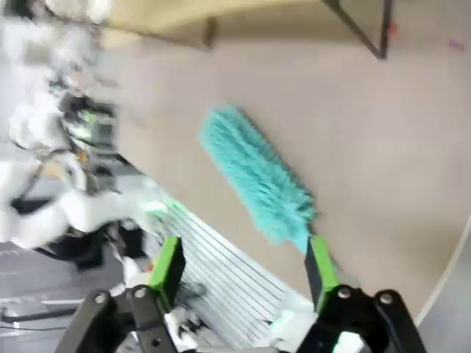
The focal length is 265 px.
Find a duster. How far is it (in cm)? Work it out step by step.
Pixel: (257, 176)
Endpoints: (239, 196), (283, 160)
Span in pixels = sqrt((283 - 239)^2 + (196 - 160)^2) = 57 px
Real span: about 10.4 cm
Depth = focal length * real span / span in pixels = 265 * 10.4 / 57 = 48.4 cm
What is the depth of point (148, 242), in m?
1.247
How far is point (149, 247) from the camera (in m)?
1.241
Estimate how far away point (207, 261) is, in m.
0.884
